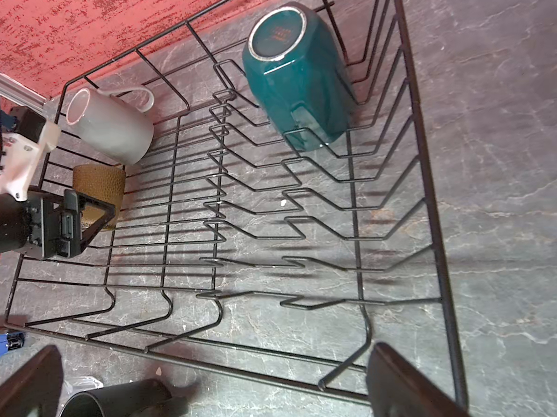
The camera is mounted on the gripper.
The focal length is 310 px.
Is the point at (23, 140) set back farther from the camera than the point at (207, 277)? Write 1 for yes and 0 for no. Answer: 0
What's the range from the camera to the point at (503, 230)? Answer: The depth of the point at (503, 230) is 28.8 cm.
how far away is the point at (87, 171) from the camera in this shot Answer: The point at (87, 171) has a depth from the camera of 37.3 cm.
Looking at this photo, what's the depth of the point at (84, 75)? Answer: The z-distance from the camera to the point at (84, 75) is 40.3 cm.
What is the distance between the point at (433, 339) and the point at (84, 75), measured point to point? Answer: The distance separating the point at (433, 339) and the point at (84, 75) is roughly 49.8 cm.
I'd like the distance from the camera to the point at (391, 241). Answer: Measured from the camera, the point at (391, 241) is 31.5 cm away.
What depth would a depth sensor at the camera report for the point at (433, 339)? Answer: The distance from the camera to the point at (433, 339) is 28.8 cm.
